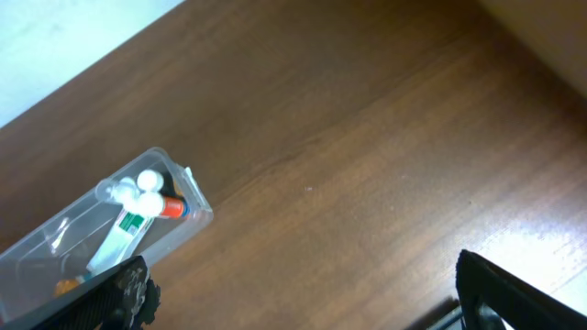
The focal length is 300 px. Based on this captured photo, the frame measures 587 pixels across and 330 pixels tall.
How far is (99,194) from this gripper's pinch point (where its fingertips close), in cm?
39.1

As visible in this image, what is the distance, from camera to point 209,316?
474 millimetres

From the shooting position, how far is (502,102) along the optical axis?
19.15 inches

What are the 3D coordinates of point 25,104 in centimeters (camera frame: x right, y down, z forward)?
(-54.9, -12.4, 60.9)

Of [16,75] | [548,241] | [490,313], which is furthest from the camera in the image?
[16,75]

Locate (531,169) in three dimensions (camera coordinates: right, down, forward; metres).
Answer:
(0.373, 0.008, 0.456)

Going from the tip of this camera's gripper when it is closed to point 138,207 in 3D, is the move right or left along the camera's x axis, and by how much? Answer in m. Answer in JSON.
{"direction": "left", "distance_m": 0.195}

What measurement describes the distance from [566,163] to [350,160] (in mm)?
325

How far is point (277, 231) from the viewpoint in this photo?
0.490m

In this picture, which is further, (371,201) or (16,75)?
(16,75)

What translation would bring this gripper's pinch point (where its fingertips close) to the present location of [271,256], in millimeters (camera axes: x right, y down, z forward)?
(-30, 115, 387)

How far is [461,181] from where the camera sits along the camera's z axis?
467 millimetres

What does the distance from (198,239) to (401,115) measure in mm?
405

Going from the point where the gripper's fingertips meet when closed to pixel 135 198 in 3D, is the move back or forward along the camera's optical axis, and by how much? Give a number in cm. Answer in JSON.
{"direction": "forward", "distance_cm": 33.0}

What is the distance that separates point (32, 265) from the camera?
1.600 feet

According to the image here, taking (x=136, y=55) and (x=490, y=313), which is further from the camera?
(x=136, y=55)

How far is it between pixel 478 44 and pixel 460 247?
0.349 metres

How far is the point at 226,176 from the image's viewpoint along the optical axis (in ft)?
1.718

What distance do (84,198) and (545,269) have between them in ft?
2.248

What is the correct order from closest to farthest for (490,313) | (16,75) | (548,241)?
(490,313) → (548,241) → (16,75)

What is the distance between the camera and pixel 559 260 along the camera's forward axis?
0.423 meters

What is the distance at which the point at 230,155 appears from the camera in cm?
53.1

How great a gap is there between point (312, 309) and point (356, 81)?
38.8cm

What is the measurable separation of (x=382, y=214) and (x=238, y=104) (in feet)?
1.050

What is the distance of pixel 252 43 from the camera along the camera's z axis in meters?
0.580

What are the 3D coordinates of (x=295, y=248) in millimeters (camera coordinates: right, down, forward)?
(8, 137, 480)

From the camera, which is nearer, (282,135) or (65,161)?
(282,135)
